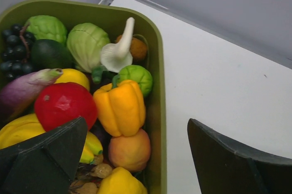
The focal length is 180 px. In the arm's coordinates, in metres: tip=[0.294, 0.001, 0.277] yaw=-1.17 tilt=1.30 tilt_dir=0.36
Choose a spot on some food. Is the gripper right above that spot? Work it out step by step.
Food: at (88, 103)
Where the gripper would land: (127, 148)
Error right in the image ≈ -0.053 m
Error up in the image ≈ 0.042 m
Image right, in the arm's axes = (cos(yaw), sin(yaw)) = (cos(-1.17), sin(-1.17)) = (0.390, -0.921)
Image up, in the arm's axes = (-sin(yaw), cos(yaw)) = (0.921, 0.390)
Move = error right * image right + error up * image up = -0.053 * (0.390, -0.921) + 0.042 * (0.921, 0.390) = (0.018, 0.065) m
New position = tip + move = (0.294, 0.001) + (0.018, 0.065) = (0.312, 0.066) m
Length of the move = sqrt(0.018^2 + 0.065^2) = 0.067 m
Lined up (within 0.02 m)? 0.067 >= 0.02, so no
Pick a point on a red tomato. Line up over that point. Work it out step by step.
Red tomato: at (66, 106)
Where the gripper would land: (127, 148)
Error right in the image ≈ -0.075 m
Error up in the image ≈ 0.032 m
Image right, in the arm's axes = (cos(yaw), sin(yaw)) = (cos(-1.17), sin(-1.17)) = (0.390, -0.921)
Image up, in the arm's axes = (-sin(yaw), cos(yaw)) = (0.921, 0.390)
Move = error right * image right + error up * image up = -0.075 * (0.390, -0.921) + 0.032 * (0.921, 0.390) = (0.000, 0.082) m
New position = tip + move = (0.294, 0.001) + (0.000, 0.082) = (0.294, 0.083) m
Length of the move = sqrt(0.000^2 + 0.082^2) = 0.082 m
Lined up before the move (within 0.02 m)? 0.082 >= 0.02, so no
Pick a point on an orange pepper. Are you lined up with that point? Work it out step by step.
Orange pepper: at (121, 106)
Where the gripper would land: (127, 148)
Error right in the image ≈ -0.011 m
Error up in the image ≈ 0.048 m
Image right, in the arm's axes = (cos(yaw), sin(yaw)) = (cos(-1.17), sin(-1.17)) = (0.390, -0.921)
Image up, in the arm's axes = (-sin(yaw), cos(yaw)) = (0.921, 0.390)
Move = error right * image right + error up * image up = -0.011 * (0.390, -0.921) + 0.048 * (0.921, 0.390) = (0.040, 0.029) m
New position = tip + move = (0.294, 0.001) + (0.040, 0.029) = (0.334, 0.030) m
Length of the move = sqrt(0.040^2 + 0.029^2) = 0.049 m
Lined up (within 0.02 m)? 0.049 >= 0.02, so no
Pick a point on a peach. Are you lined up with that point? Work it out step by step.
Peach: at (129, 151)
Where the gripper would land: (127, 148)
Error right in the image ≈ 0.005 m
Error up in the image ≈ -0.004 m
Image right, in the arm's axes = (cos(yaw), sin(yaw)) = (cos(-1.17), sin(-1.17)) = (0.390, -0.921)
Image up, in the arm's axes = (-sin(yaw), cos(yaw)) = (0.921, 0.390)
Move = error right * image right + error up * image up = 0.005 * (0.390, -0.921) + (-0.004) * (0.921, 0.390) = (-0.002, -0.006) m
New position = tip + move = (0.294, 0.001) + (-0.002, -0.006) = (0.292, -0.005) m
Length of the move = sqrt((-0.002)^2 + (-0.006)^2) = 0.006 m
Lined up (within 0.02 m)? 0.006 < 0.02, so yes
